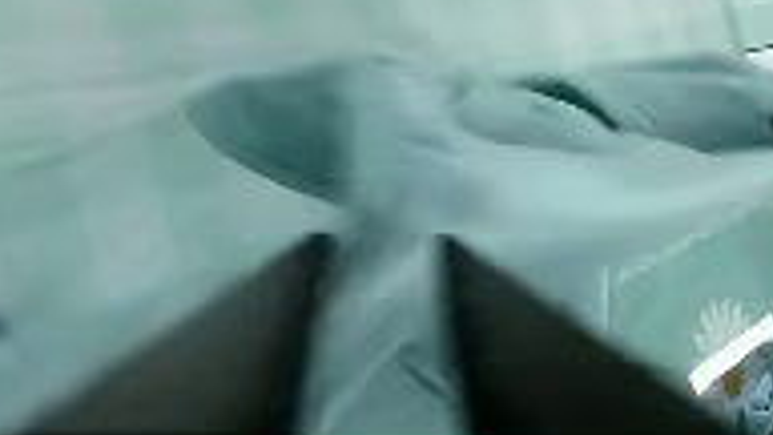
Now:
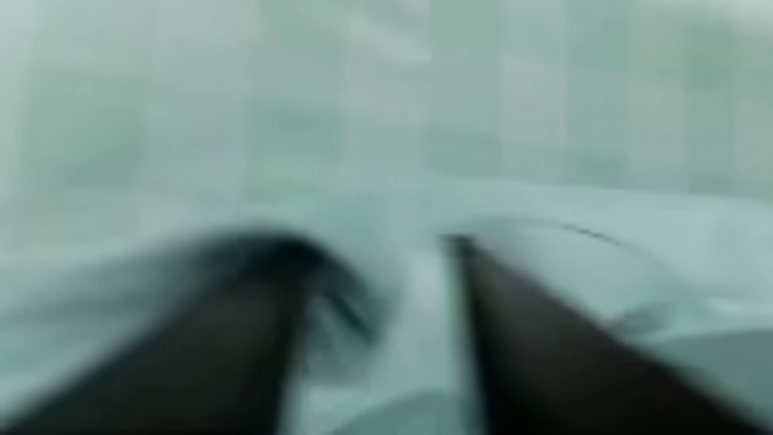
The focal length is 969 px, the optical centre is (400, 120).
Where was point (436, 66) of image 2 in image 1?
out of view
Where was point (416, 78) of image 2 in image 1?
out of view
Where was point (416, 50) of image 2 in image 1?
out of view
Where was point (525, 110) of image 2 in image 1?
out of view
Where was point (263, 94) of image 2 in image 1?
out of view
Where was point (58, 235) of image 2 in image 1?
out of view
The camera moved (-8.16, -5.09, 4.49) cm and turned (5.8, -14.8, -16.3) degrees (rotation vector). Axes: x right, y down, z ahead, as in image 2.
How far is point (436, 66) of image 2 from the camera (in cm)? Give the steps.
Match in image 1: out of view, so can't triangulate
Depth by eye ≈ 40.5 cm
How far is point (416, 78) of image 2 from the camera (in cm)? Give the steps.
Match in image 1: out of view, so can't triangulate
Depth by eye ≈ 39.8 cm
